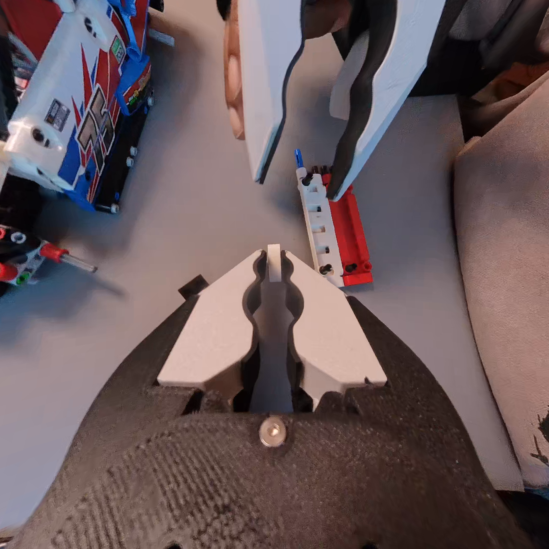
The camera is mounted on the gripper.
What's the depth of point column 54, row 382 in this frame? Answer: 116 mm.
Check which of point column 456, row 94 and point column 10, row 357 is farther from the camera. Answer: Point column 456, row 94.
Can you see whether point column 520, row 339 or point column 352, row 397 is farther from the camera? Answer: Point column 520, row 339.
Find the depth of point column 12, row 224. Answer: 110 mm.
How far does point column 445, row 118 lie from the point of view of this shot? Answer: 248 mm.
